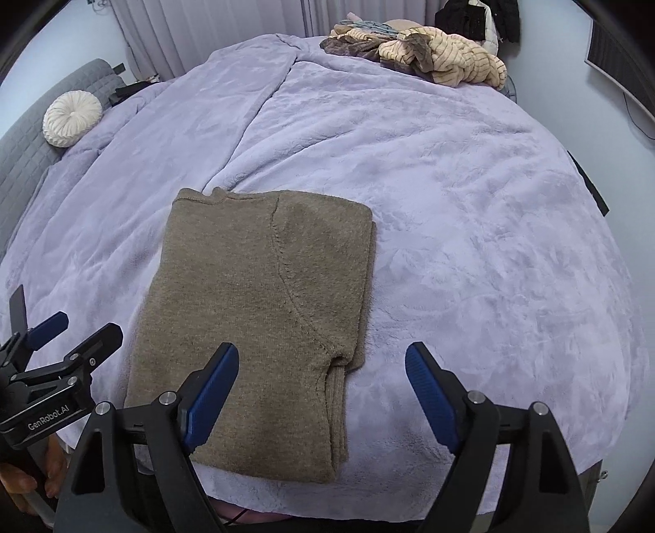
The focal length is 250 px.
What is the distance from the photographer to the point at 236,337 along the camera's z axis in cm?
18.4

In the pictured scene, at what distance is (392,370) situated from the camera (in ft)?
0.614

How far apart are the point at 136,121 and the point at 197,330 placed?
0.830 metres

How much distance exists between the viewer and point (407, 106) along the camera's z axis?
1.205ft

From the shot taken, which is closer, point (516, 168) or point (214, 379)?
point (214, 379)

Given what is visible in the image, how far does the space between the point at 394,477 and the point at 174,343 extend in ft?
0.669

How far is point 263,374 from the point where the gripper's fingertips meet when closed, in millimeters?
69

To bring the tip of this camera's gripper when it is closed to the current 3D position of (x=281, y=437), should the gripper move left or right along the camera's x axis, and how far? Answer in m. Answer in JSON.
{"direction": "left", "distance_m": 0.027}

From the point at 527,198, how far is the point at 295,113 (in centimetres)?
41.6

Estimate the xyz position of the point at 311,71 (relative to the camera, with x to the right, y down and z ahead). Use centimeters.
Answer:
(-2.8, -57.0, 51.6)

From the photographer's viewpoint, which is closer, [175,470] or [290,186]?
[175,470]

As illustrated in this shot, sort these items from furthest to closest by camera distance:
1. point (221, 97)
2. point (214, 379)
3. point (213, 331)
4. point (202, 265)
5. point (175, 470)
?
point (221, 97) > point (202, 265) > point (213, 331) > point (214, 379) > point (175, 470)

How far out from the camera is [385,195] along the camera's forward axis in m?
0.288

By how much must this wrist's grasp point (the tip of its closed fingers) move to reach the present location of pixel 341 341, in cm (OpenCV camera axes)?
(1.3, 0.8, 5.2)

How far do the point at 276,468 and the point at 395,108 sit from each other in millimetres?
520

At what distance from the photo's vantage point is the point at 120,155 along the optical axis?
419 millimetres

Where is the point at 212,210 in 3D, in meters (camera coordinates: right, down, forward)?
(-0.127, -0.080, 0.267)

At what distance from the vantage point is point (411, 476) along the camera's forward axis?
0.448 feet

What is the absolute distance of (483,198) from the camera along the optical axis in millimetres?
272

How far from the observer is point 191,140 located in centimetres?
40.0

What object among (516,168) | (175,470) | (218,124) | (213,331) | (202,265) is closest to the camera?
(175,470)

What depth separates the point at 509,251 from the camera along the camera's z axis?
8.97 inches

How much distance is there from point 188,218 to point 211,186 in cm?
9.8

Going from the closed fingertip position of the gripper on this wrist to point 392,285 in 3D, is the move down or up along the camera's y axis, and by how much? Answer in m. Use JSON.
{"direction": "up", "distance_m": 0.031}

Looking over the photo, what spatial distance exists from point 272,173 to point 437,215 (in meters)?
0.223

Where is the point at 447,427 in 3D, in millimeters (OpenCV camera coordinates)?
(41, 48, 65)

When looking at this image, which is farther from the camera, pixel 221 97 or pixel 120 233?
pixel 221 97
